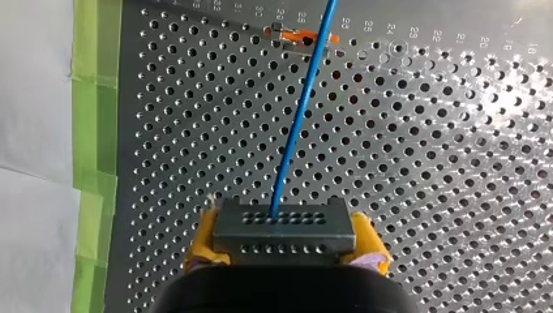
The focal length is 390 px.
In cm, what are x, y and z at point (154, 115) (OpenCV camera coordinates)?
(-12.6, -5.3, 40.2)

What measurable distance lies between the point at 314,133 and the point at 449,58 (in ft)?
0.45

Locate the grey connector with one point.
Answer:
(284, 228)

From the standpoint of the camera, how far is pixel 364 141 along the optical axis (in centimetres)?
38.1

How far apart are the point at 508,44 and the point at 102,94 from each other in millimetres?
385

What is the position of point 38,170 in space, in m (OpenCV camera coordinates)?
(-0.267, 0.003, 0.440)

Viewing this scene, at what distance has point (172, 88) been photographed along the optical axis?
1.287ft

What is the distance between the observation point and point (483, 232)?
0.38 metres

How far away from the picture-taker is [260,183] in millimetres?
409

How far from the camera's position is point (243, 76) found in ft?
1.24

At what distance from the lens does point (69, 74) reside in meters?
0.41

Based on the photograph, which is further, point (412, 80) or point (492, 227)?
point (492, 227)

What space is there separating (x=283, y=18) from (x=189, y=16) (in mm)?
90

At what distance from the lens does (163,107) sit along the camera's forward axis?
399 millimetres

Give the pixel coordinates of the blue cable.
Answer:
[299,118]

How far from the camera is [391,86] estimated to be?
0.36 metres

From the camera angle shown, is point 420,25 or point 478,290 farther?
point 478,290

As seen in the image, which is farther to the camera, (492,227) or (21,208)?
(21,208)

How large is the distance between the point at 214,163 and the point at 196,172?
0.075 ft
